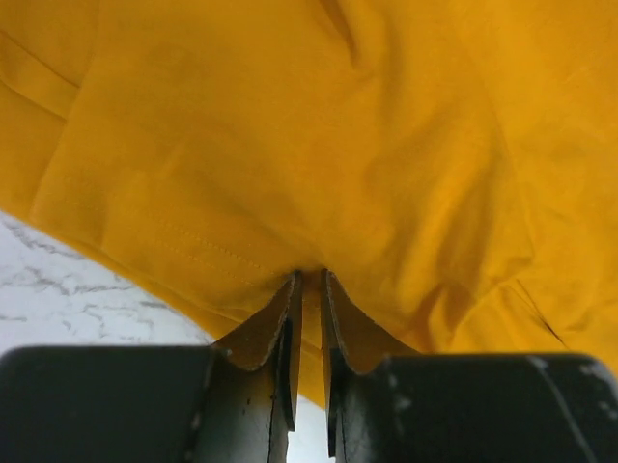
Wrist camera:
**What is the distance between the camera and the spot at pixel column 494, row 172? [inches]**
5.4 inches

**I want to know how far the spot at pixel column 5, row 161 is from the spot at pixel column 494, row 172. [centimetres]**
17.7 centimetres

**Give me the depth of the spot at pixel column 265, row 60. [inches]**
5.0 inches

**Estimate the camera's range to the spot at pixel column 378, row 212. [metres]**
0.140 metres

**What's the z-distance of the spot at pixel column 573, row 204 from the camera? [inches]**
5.7 inches

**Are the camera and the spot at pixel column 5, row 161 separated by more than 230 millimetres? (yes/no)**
no

